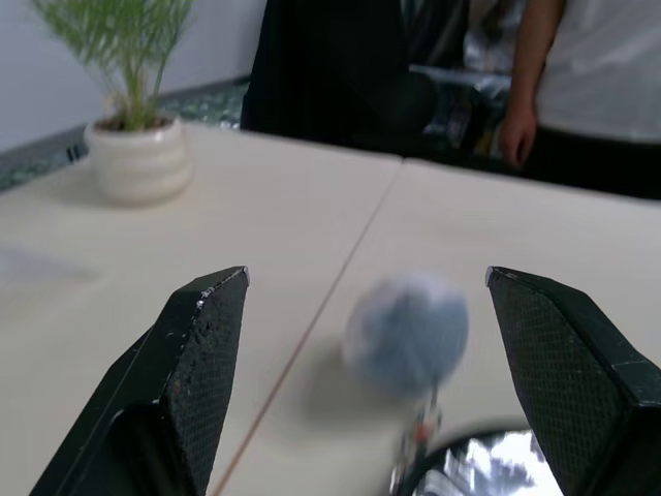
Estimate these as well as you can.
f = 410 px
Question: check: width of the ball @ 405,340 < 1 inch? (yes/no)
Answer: no

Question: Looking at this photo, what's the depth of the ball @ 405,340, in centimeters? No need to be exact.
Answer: 20 centimeters

